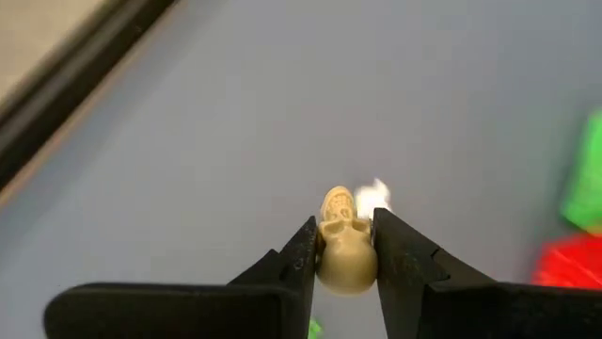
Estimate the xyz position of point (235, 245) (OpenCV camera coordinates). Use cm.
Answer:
(-3.8, 4.1, 17.2)

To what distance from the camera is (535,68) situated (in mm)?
230

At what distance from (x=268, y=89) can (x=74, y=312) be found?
0.176 metres

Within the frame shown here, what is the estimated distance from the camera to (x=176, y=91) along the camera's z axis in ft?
0.619

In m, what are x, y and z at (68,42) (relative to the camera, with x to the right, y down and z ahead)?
(-0.134, -0.073, 0.171)

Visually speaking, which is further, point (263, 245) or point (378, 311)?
point (263, 245)

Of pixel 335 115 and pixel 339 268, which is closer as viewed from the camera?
pixel 339 268

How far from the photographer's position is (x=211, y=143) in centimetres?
18.4

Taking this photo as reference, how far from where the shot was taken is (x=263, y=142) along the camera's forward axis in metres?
0.188

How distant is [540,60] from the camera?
233mm

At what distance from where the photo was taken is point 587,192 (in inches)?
7.64

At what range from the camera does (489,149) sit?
0.208m

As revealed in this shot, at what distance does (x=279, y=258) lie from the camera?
0.070 m

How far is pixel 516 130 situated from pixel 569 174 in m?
0.047

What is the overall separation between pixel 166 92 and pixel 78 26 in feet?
0.192

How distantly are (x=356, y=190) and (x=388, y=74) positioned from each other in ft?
0.286
